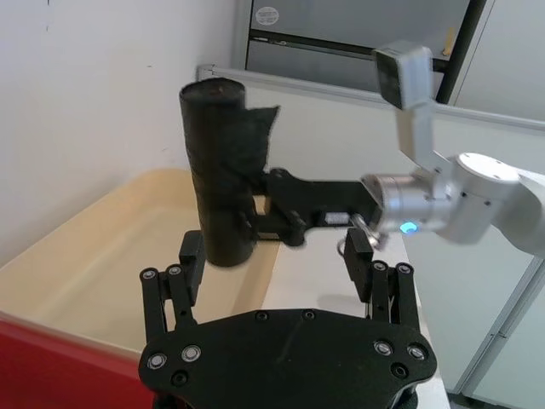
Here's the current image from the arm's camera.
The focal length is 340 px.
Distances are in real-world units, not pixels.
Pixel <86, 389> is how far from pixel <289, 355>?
Around 23.4 centimeters, point to point.
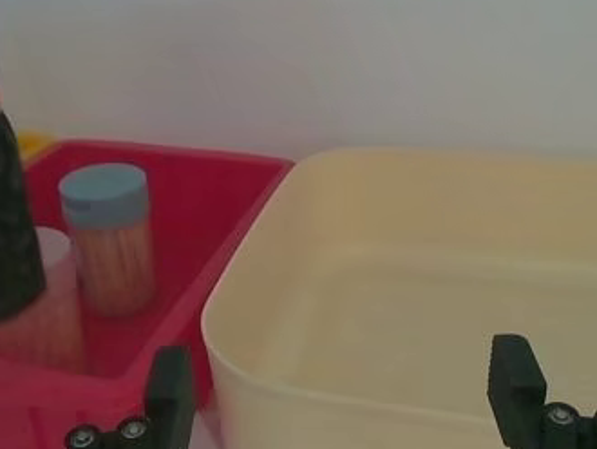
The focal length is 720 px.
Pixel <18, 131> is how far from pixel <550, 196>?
Around 39.6 centimeters, point to point.
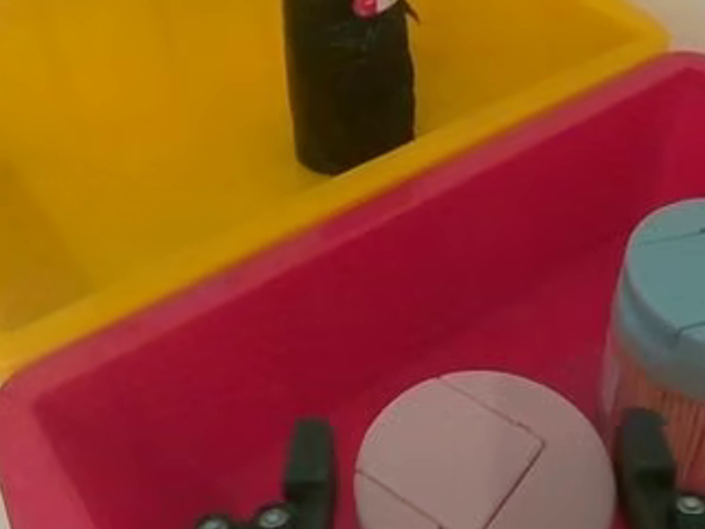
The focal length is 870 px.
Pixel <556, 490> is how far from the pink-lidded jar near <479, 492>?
Around 1.4 centimeters, point to point.
